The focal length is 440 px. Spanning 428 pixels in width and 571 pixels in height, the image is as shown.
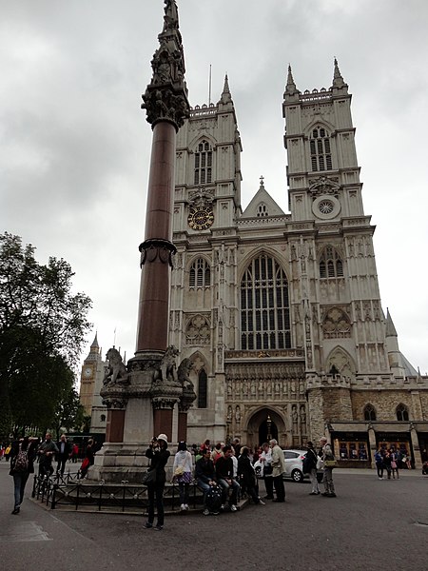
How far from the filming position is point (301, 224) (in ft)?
141

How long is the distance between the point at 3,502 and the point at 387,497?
34.1 feet

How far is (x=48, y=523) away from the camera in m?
7.74

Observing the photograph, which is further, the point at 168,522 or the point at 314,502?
the point at 314,502

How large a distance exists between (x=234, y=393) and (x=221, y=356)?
332 centimetres

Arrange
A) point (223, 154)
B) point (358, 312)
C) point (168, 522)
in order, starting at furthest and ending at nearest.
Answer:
1. point (223, 154)
2. point (358, 312)
3. point (168, 522)

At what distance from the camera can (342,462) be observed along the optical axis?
27703 mm

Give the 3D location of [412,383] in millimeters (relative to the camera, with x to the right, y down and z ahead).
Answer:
(14864, 7307, 33031)

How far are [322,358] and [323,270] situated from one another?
350 inches

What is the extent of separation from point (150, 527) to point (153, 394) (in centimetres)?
440

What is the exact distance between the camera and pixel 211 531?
7.46 metres

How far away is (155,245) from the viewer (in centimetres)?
1378

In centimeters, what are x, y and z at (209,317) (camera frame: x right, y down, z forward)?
(-41, 305, 4216)

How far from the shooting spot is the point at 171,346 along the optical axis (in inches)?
479

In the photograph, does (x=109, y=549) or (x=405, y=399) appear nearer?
(x=109, y=549)

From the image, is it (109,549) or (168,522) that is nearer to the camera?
(109,549)

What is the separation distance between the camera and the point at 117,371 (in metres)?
12.3

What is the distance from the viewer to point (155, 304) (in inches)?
516

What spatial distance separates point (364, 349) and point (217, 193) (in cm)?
2157

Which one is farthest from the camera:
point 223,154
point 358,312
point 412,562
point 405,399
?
point 223,154

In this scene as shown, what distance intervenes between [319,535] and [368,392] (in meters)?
28.3

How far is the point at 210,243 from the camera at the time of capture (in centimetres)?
4444

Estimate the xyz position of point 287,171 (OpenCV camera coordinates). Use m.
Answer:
(7.92, -12.21, 47.34)
